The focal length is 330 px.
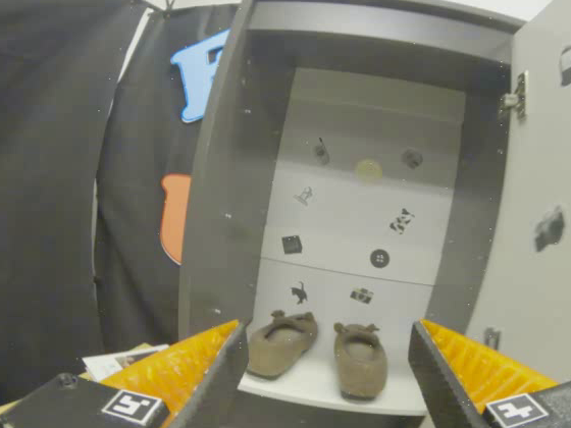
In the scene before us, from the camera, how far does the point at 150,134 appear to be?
97.0 cm

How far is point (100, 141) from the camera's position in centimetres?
96.1

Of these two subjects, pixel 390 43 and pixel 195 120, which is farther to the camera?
pixel 195 120

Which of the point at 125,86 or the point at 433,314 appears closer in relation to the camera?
the point at 433,314

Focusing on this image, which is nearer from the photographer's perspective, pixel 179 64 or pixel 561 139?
pixel 561 139

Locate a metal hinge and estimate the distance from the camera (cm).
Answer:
(516, 98), 28.1 cm

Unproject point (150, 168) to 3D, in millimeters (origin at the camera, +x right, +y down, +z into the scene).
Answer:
(-433, -158, 973)

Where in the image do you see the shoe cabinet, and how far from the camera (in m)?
(236, 164), 0.450 m

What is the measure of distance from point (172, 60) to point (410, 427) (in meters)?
1.316

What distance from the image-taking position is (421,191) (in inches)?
22.84

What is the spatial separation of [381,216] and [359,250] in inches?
3.36

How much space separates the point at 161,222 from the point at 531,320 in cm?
97.2

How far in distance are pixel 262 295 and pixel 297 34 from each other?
0.547 meters

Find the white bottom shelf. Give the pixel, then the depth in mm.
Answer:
(307,386), 426 mm

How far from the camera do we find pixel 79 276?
94.4 centimetres

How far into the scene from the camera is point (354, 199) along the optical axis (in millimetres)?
609

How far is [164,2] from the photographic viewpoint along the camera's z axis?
3.358ft

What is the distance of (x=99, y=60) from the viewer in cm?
85.3

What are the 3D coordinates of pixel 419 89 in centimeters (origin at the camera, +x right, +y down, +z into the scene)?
(25.8, -28.2, 56.3)

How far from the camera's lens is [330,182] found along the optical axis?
61.5 centimetres
